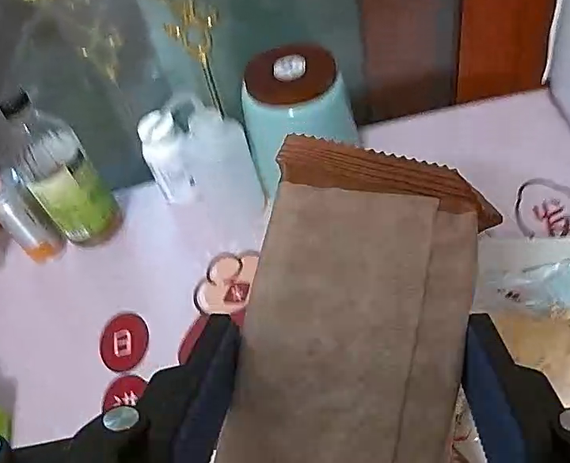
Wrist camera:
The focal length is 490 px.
Prompt: Depth of the point at (13, 252) from the viewer in cm? Number only.
Response: 54.4

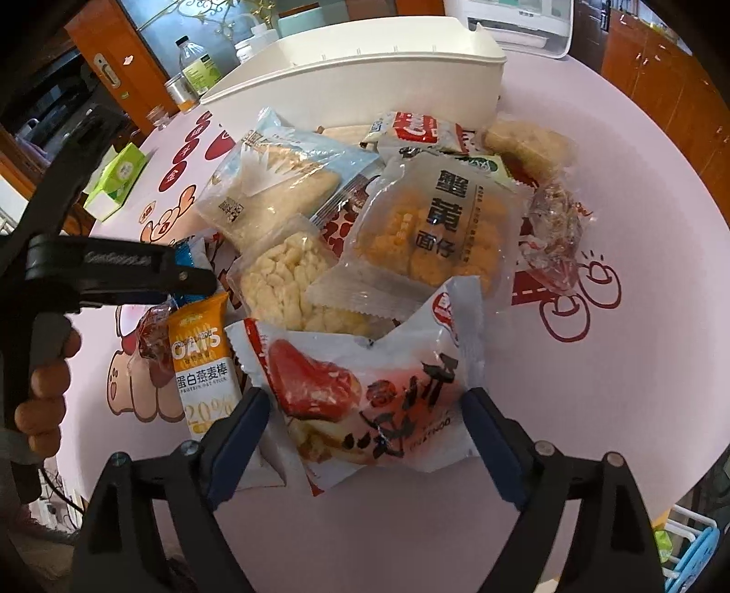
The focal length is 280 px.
Prompt: Depth of the point at (365, 139) from the viewer in cm? Number only.
Response: 17.8

